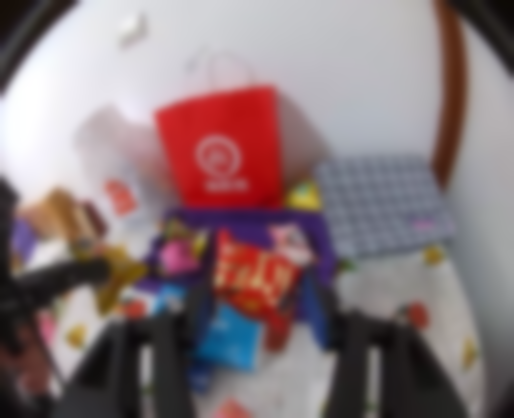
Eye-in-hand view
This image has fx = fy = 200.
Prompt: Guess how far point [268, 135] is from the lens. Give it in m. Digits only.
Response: 0.318

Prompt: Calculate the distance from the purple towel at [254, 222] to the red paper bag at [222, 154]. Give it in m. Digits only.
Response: 0.154

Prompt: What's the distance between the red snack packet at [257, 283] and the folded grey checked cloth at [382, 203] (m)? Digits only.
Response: 0.384

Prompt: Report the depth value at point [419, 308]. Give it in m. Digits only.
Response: 0.225

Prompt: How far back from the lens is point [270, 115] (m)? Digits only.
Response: 0.295

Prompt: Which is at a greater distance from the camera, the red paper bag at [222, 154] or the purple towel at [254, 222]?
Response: purple towel

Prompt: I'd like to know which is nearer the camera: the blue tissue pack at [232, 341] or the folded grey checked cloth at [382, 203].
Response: blue tissue pack

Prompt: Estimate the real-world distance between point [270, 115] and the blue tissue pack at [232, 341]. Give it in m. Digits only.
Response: 0.330

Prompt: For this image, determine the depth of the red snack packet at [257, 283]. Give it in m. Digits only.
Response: 0.095

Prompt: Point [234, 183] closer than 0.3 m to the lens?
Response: no

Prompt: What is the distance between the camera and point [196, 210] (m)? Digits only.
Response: 0.434

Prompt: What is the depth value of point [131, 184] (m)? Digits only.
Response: 0.359

